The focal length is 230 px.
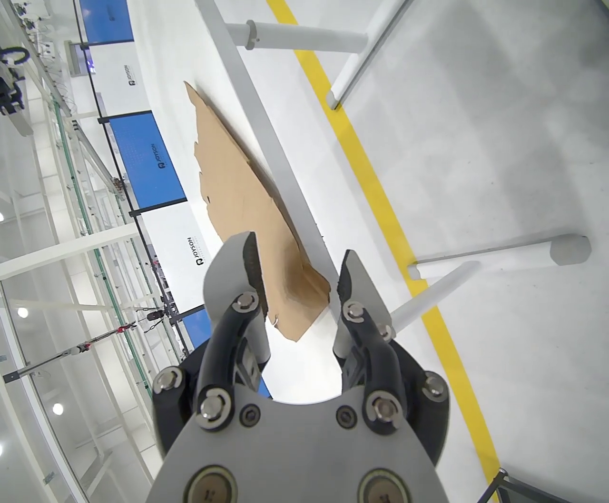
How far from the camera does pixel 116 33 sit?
3129mm

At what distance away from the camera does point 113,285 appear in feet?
13.976

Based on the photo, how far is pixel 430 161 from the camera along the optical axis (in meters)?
0.677

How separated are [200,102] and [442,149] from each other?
0.699 m

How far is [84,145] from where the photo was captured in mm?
4222

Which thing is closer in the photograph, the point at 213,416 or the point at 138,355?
the point at 213,416

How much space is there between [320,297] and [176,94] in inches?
13.05

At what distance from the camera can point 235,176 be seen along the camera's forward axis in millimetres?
174

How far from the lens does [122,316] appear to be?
4.224 meters

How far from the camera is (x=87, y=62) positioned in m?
3.055

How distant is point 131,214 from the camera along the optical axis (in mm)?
2906

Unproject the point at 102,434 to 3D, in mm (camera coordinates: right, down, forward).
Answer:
(-3701, 3366, 3957)

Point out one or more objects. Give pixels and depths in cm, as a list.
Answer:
- carton (242, 204): 18.2 cm

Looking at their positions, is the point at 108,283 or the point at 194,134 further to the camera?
the point at 108,283

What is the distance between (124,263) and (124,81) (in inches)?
123.80

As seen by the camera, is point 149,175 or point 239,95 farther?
point 149,175

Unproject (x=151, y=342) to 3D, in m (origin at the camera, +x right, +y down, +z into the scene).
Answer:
(-2.827, 1.645, 4.327)

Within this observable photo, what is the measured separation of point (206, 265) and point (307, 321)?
309.1cm
